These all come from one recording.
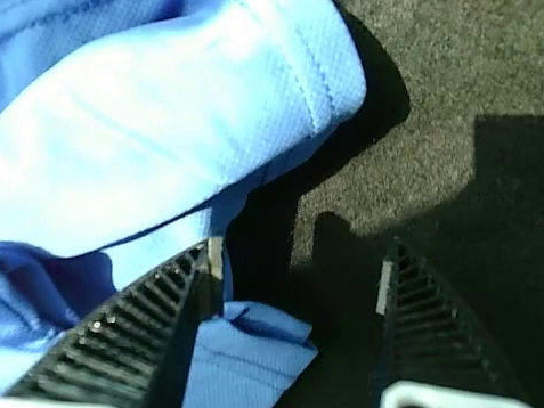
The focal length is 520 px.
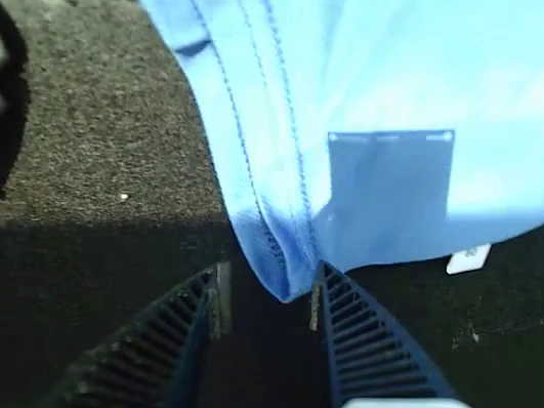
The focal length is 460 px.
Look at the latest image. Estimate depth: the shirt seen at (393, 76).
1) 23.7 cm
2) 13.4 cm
2
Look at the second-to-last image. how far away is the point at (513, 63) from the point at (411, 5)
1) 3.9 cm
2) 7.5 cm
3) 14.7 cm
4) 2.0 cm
1
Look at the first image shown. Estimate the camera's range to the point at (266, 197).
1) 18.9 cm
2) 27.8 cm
1
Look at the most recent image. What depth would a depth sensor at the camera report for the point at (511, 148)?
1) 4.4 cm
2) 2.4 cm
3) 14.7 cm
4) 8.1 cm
3
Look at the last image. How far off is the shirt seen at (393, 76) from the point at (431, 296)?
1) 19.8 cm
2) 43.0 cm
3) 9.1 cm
3
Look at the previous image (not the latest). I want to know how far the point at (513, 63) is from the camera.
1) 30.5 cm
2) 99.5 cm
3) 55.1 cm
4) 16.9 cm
4
